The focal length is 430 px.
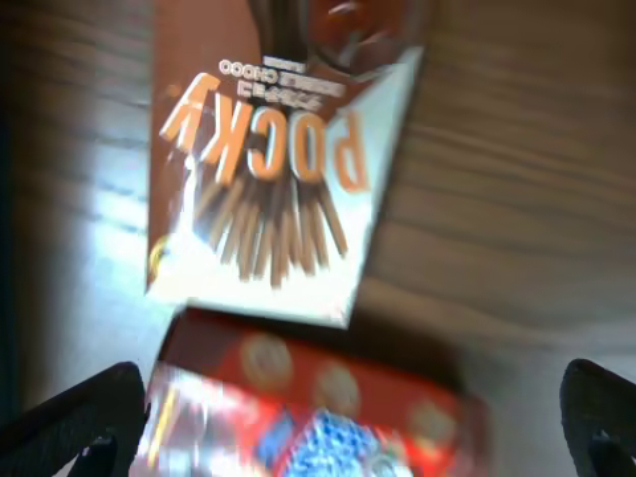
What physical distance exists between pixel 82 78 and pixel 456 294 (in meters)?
0.167

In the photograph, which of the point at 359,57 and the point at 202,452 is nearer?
the point at 359,57

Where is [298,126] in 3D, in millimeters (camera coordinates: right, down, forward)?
(-6, -33, 129)

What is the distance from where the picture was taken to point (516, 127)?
0.503ft

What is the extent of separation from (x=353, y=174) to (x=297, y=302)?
52 mm

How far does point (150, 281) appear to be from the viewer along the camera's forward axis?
0.512ft

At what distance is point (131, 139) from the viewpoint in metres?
0.163

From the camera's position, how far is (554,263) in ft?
0.582

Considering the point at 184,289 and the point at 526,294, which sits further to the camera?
the point at 526,294

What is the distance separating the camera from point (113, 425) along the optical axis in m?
0.088

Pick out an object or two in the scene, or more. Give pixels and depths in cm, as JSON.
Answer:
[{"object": "Pocky box", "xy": [278, 172], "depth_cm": 13.5}]

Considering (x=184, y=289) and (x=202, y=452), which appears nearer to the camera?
(x=184, y=289)

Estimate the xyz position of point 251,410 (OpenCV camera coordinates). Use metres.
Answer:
(-0.025, 0.066, 0.167)

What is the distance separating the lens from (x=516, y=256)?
17.6 centimetres

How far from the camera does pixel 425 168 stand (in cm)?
16.2

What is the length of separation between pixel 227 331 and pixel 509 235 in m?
0.123

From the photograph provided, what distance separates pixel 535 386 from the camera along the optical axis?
8.20 inches

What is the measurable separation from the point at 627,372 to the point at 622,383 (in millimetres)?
167
